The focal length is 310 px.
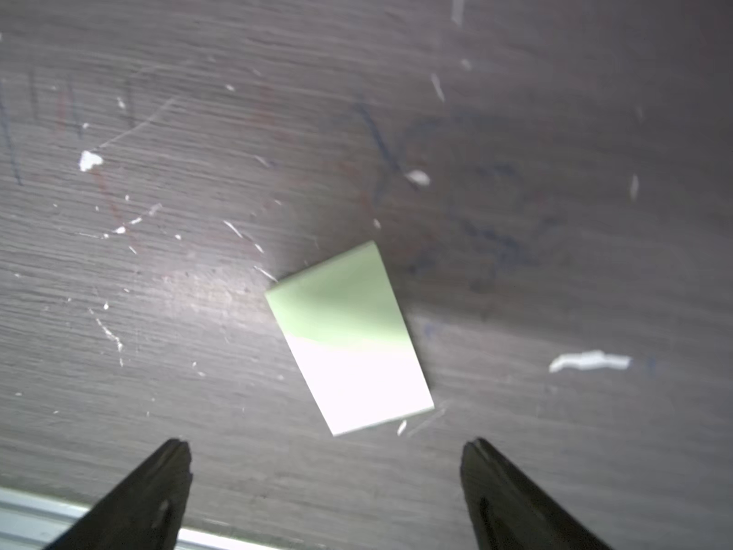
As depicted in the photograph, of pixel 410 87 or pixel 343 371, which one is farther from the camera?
pixel 343 371

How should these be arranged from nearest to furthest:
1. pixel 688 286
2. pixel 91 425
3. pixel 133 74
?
pixel 133 74 < pixel 688 286 < pixel 91 425

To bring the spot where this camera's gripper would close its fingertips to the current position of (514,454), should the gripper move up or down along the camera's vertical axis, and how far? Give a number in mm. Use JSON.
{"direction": "down", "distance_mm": 33}

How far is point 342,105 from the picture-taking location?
0.372 ft

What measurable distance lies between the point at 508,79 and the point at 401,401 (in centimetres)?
12.6

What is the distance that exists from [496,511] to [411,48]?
0.13 metres

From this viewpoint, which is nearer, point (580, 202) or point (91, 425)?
point (580, 202)

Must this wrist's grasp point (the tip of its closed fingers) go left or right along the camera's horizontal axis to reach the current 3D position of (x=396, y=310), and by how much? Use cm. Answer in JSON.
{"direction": "right", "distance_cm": 2.2}

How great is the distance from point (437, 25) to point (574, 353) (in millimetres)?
135

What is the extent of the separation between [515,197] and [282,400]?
0.446 ft

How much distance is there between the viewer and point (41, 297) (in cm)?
13.5

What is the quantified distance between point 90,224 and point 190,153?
0.06 meters

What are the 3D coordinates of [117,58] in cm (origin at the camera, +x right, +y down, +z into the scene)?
(-9.3, -7.6, 10.6)

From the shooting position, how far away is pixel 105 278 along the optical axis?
0.13 metres

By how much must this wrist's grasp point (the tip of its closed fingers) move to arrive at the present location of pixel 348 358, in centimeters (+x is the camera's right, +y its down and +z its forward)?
(0.1, -1.6, 4.3)

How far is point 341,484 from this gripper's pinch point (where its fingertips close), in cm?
9.6

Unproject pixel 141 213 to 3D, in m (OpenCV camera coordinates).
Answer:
(-0.098, -0.025, 0.124)

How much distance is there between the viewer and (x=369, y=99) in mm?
113

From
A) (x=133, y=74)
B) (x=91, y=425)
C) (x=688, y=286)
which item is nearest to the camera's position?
(x=133, y=74)

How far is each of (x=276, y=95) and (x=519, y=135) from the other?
9.0 cm

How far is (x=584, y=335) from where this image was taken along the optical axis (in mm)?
144

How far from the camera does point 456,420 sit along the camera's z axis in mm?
156

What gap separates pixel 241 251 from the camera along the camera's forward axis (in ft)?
0.43

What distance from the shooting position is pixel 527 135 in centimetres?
11.8

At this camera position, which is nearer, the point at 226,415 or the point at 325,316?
the point at 325,316

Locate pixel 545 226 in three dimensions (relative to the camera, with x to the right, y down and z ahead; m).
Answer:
(0.069, -0.018, 0.129)

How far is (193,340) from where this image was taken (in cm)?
14.3
